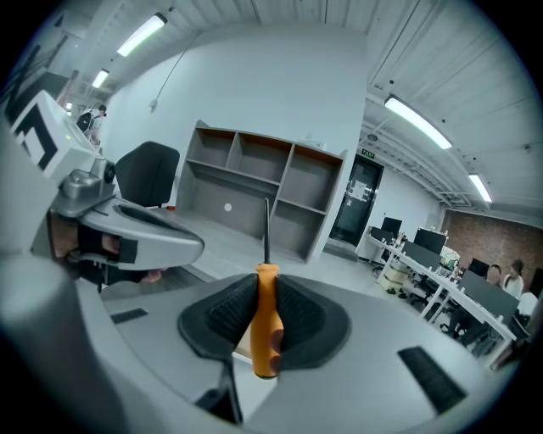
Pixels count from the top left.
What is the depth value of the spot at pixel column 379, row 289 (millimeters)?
1727 millimeters.
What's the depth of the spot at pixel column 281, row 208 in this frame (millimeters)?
747 millimeters.
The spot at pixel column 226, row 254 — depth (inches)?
19.7 inches.
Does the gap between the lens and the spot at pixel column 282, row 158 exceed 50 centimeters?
Yes.
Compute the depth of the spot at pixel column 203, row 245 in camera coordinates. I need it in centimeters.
11.7 centimeters.
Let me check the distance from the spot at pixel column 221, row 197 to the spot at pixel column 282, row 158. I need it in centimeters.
46.4 centimeters.
